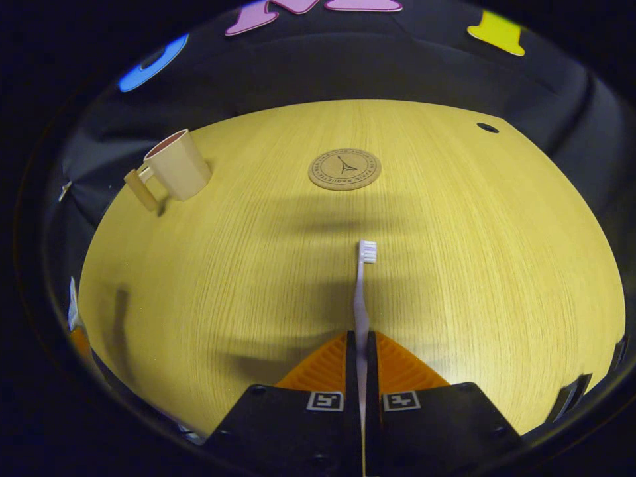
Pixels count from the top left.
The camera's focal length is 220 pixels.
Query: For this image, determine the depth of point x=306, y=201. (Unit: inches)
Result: It's roughly 9.8 inches from the lens.
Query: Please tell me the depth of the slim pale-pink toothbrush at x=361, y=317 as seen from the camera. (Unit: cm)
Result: Roughly 14.8 centimetres from the viewpoint.
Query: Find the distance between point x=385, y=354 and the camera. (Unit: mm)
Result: 103 millimetres.
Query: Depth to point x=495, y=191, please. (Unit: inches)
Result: Maybe 8.4 inches.
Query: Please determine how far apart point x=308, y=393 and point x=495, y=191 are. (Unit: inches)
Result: Just about 12.9 inches.
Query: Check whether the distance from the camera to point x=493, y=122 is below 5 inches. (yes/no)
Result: No
